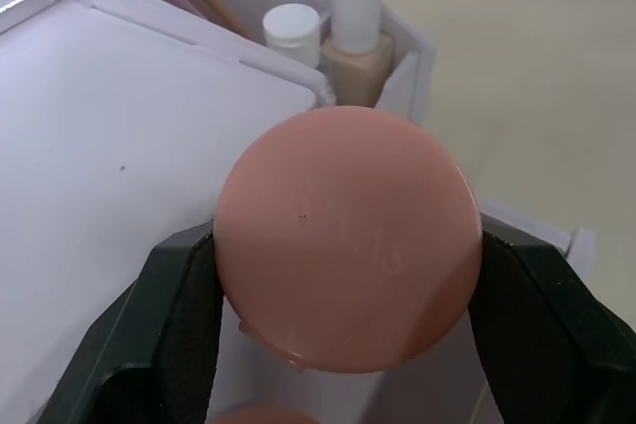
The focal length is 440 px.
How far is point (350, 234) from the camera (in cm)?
8.4
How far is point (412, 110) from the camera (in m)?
0.26
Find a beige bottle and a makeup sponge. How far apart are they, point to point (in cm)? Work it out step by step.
Beige bottle: pixel (359, 54), depth ≈ 22.1 cm
Makeup sponge: pixel (349, 232), depth ≈ 8.4 cm
Difference in the image plane ≈ 8.2 cm
Depth difference = 22.1 − 8.4 = 13.7 cm
Distance = √(difference in the image plane² + depth difference²) = √(8.2² + 13.7²) = 16.0 cm
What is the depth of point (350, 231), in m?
0.08
